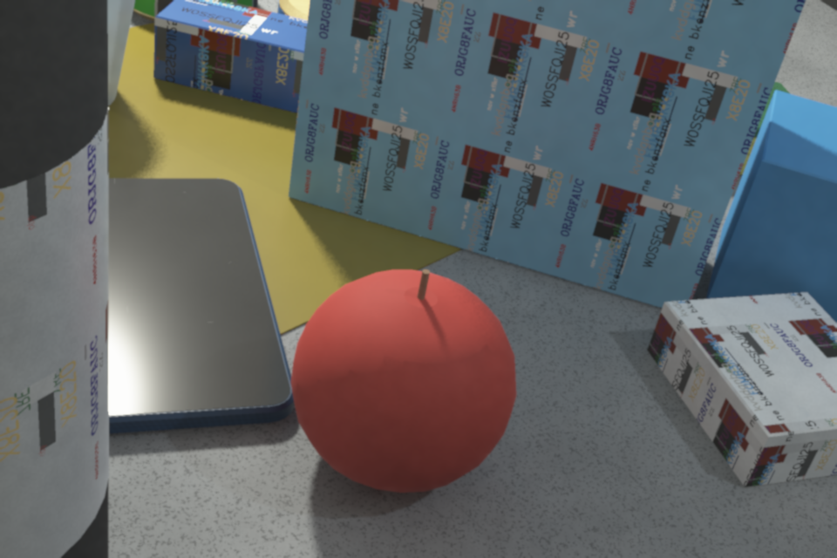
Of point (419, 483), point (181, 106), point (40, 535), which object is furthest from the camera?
point (181, 106)

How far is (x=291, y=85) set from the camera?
57.7cm

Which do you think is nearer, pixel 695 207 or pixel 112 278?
pixel 112 278

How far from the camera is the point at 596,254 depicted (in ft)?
1.59

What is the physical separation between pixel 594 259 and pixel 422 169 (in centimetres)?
8.6

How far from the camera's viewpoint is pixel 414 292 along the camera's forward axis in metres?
0.35

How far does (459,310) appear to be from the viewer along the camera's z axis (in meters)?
0.35

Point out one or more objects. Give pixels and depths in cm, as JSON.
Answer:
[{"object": "box", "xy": [757, 380], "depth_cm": 41.6}]

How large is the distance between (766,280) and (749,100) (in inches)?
3.47

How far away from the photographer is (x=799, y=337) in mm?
444

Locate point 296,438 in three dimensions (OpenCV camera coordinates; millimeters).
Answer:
(-43, 57, 390)

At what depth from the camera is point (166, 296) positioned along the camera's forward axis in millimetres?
428

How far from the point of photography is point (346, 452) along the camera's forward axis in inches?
13.55

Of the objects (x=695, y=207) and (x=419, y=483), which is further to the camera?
(x=695, y=207)

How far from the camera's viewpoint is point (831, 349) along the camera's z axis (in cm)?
44.1

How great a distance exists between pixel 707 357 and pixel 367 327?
0.15 metres

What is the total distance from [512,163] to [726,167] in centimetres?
8.9

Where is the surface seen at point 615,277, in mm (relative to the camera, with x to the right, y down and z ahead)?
(88, -1, 489)
